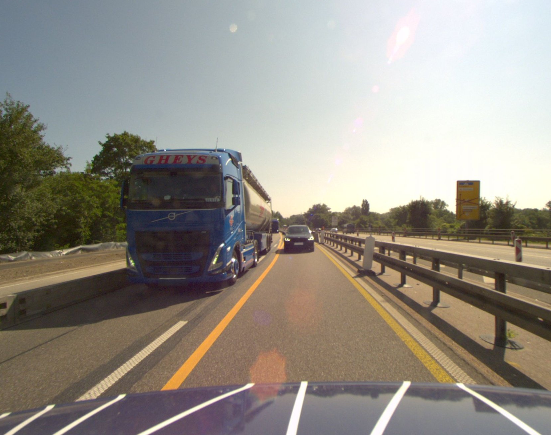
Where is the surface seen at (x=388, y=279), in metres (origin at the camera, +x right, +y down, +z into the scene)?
(3.50, 1.89, 8.87)

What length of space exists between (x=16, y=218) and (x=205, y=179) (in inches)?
645

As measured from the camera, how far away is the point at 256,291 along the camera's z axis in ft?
27.3

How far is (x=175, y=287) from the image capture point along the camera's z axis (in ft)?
23.8

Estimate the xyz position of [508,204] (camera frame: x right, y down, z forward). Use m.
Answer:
(26.23, -1.42, 31.65)

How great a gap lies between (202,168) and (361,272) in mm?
5589

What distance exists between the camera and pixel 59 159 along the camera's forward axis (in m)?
19.1

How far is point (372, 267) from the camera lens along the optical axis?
11334mm

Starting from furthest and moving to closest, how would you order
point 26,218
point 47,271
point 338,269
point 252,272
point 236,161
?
point 26,218, point 47,271, point 252,272, point 338,269, point 236,161

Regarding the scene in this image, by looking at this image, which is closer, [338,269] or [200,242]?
[200,242]

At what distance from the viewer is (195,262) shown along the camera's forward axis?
725 centimetres

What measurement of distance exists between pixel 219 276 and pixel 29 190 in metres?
17.5

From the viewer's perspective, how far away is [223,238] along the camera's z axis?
7.42 metres

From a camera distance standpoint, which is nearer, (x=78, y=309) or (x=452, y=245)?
(x=78, y=309)

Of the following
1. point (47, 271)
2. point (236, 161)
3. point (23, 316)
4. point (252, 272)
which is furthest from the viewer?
point (47, 271)

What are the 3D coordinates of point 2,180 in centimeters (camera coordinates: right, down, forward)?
(-1357, -181, 1687)

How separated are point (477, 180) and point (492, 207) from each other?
5268 mm

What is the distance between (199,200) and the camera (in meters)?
8.66

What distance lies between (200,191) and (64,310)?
14.4 ft

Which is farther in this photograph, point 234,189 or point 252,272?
point 252,272

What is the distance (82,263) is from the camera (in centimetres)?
1515

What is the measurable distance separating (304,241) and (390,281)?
11.1 meters

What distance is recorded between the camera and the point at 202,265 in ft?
23.8
